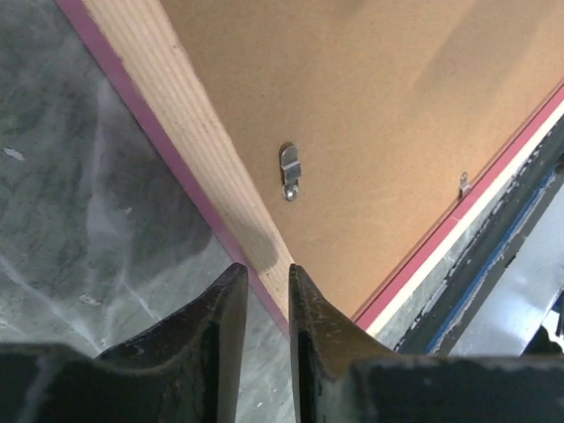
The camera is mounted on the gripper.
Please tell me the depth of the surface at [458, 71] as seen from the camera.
~21.1 centimetres
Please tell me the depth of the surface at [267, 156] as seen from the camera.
~15.1 centimetres
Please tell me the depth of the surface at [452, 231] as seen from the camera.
~26.1 centimetres
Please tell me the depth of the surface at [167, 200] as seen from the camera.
~14.0 centimetres
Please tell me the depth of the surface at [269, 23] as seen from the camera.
~13.0 centimetres
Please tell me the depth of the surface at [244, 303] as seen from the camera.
~14.2 centimetres
